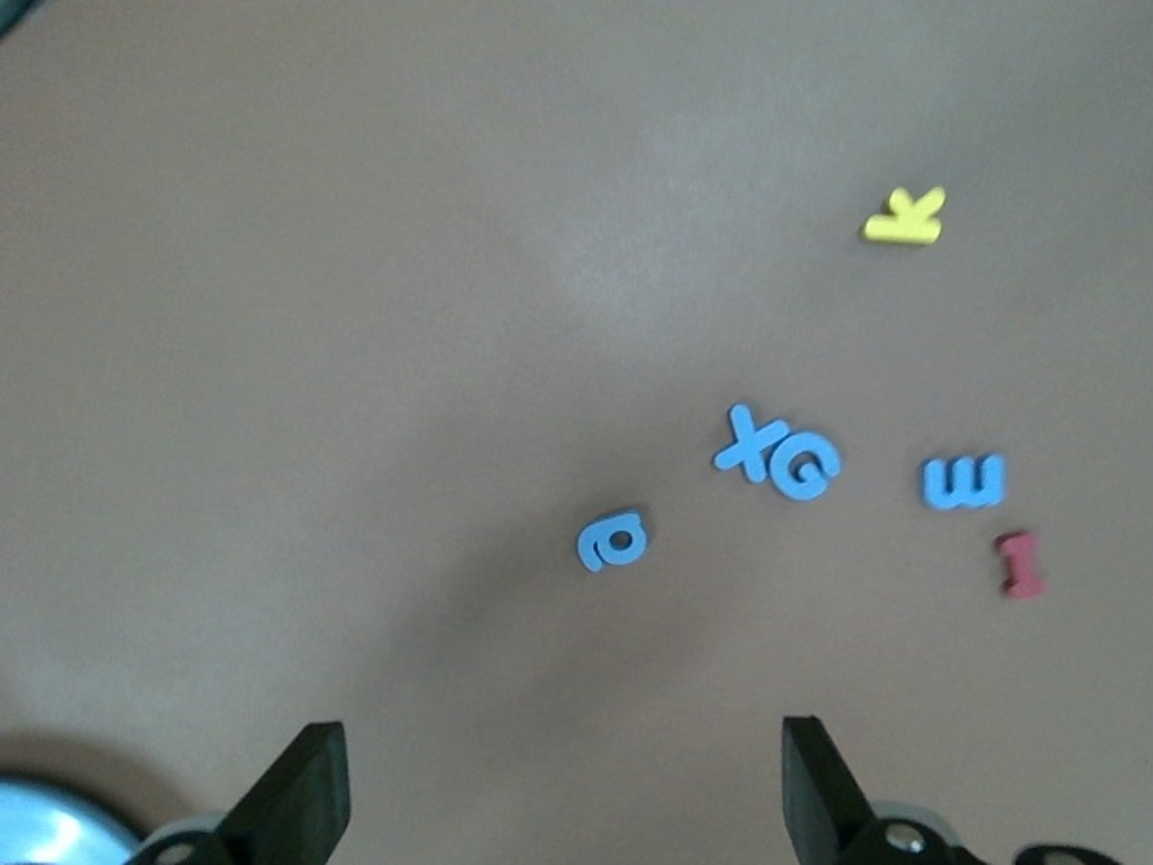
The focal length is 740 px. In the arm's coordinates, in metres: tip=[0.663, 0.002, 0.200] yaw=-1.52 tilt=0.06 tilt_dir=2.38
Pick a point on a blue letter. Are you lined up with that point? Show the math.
Blue letter: at (596, 548)
Going straight down, the gripper lands at: (605, 525)
Offset right in the picture: about -0.005 m
Offset up in the picture: about -0.013 m
Picture right, in the arm's axes = (cos(yaw), sin(yaw)) = (cos(-1.52), sin(-1.52)) = (0.051, -0.999)
Picture up, in the arm's axes = (-sin(yaw), cos(yaw)) = (0.999, 0.051)
Move = offset right * picture right + offset up * picture up = -0.005 * (0.051, -0.999) + (-0.013) * (0.999, 0.051) = (-0.013, 0.004) m
New position = tip + move = (0.663, 0.002) + (-0.013, 0.004) = (0.650, 0.006) m
Length of the move = sqrt((-0.013)^2 + 0.004^2) = 0.014 m
Lined up (within 0.02 m)? 0.014 < 0.02, so yes
